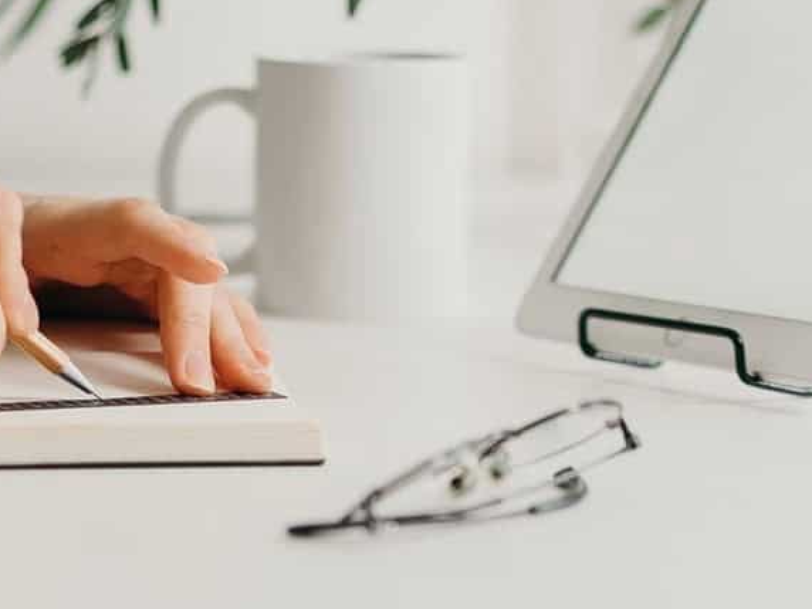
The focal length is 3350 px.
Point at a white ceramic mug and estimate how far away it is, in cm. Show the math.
Position in the image: (349, 183)
Edge pixels: (280, 60), (422, 314)
Size in the image = √((422 - 280)² + (314 - 60)²) = 291 px
Physical size ≈ 11.3 cm
Distance = focal length × physical size / size in the image = 3350 × 11.3 / 291 = 130.1 cm
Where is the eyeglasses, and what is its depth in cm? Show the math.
Position in the image: (494, 476)
Edge pixels: (291, 533), (632, 428)
Size in the image = √((632 - 291)² + (533 - 428)²) = 357 px
Physical size ≈ 10.9 cm
Distance = focal length × physical size / size in the image = 3350 × 10.9 / 357 = 102.3 cm
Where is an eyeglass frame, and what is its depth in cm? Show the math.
Position in the image: (480, 450)
Edge pixels: (287, 533), (636, 435)
Size in the image = √((636 - 287)² + (533 - 435)²) = 362 px
Physical size ≈ 10.9 cm
Distance = focal length × physical size / size in the image = 3350 × 10.9 / 362 = 100.9 cm
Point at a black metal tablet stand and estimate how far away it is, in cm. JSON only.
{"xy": [741, 345], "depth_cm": 115.2}
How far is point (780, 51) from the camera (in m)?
1.231
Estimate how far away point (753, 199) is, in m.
1.203
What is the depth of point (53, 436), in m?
1.030
